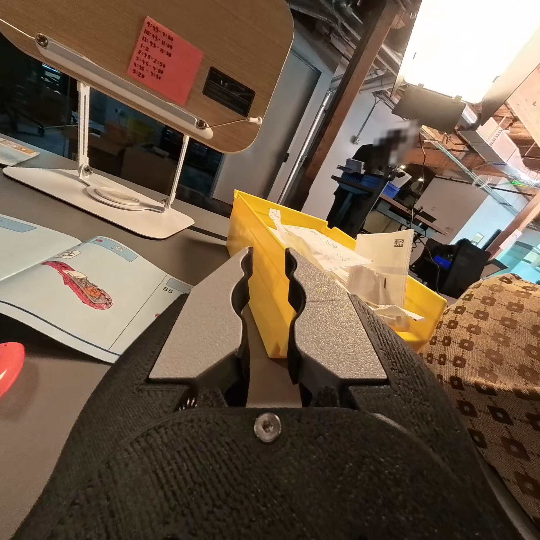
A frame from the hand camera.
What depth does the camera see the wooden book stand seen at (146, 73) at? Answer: 31.0 cm
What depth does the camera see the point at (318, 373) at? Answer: 6.7 cm
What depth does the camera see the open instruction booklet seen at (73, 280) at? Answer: 17.6 cm
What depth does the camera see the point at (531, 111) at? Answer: 334.7 cm
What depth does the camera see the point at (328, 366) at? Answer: 6.7 cm
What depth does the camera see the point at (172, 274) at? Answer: 27.3 cm
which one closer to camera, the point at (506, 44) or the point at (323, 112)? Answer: the point at (506, 44)
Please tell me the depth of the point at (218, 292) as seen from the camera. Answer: 9.6 cm
